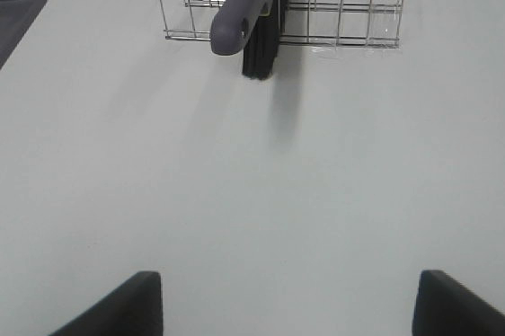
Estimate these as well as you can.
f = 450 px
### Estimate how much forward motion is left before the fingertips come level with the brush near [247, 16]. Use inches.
11.8

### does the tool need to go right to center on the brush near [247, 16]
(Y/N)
N

